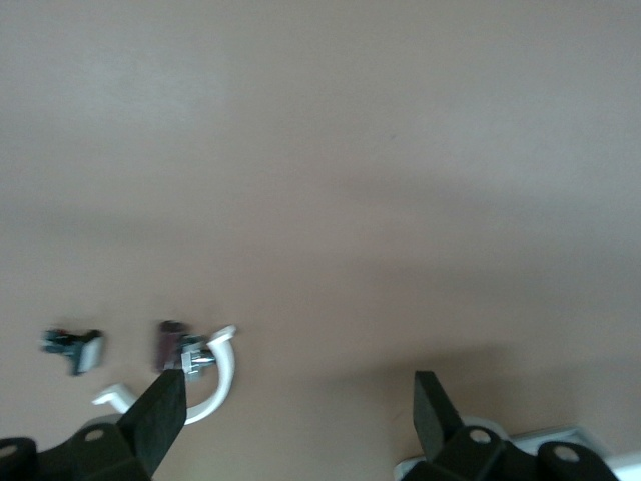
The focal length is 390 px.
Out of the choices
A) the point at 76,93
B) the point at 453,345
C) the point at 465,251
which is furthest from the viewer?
the point at 453,345

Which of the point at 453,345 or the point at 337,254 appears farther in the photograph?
the point at 453,345

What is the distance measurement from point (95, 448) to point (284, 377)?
441 millimetres

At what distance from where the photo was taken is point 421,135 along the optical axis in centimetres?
45.0

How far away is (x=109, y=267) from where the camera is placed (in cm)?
46.8

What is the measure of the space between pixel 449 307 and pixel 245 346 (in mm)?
272

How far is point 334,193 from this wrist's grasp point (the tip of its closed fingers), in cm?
32.2

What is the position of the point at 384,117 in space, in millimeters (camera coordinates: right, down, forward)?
(69, -145, 442)

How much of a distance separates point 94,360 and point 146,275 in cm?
13.5

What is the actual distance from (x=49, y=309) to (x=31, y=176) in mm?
163

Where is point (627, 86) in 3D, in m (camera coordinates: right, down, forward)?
(0.355, -0.184, 0.450)

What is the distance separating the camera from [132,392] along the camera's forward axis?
0.52 metres

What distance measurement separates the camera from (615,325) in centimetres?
53.6

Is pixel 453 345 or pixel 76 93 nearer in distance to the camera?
pixel 76 93

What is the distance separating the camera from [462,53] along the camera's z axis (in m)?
0.43

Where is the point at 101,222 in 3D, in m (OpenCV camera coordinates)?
(-0.261, -0.026, 0.454)

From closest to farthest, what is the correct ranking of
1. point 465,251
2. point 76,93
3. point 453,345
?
point 76,93, point 465,251, point 453,345

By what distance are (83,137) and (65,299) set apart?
19.9 cm

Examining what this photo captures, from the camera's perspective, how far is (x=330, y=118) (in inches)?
17.26

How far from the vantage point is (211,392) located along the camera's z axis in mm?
521

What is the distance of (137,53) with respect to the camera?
40.8 cm

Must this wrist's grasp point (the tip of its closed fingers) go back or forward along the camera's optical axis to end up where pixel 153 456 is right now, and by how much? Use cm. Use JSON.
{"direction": "back", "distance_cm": 3.9}

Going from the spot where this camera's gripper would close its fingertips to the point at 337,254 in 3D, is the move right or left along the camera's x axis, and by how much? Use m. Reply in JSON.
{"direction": "right", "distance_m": 0.027}

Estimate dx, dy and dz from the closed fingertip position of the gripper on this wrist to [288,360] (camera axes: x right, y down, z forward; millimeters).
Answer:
(-36, 92, 353)

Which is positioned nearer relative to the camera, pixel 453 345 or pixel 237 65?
pixel 237 65

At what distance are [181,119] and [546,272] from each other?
1.604ft

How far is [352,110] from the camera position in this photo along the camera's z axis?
0.44 metres
